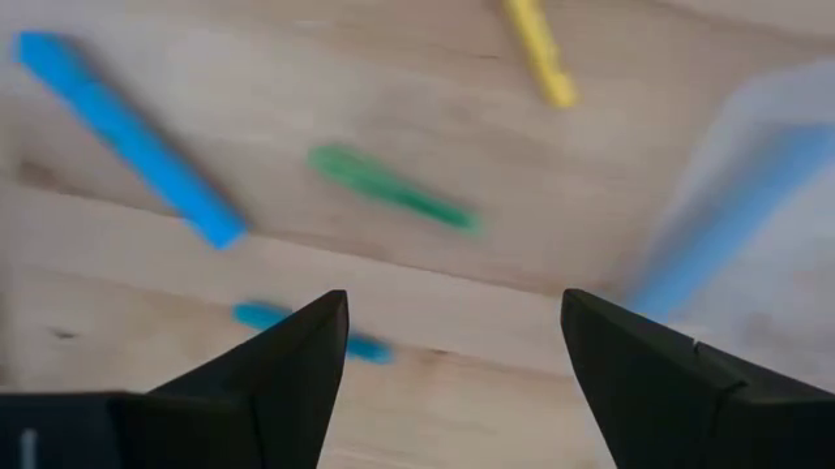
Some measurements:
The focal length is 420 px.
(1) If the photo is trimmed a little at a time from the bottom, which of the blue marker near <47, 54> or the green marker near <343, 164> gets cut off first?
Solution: the green marker
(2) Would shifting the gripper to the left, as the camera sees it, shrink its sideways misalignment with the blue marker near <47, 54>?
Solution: yes
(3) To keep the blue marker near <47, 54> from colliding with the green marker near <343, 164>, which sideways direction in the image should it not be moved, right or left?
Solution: right
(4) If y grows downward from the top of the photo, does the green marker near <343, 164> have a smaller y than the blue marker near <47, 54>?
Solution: no
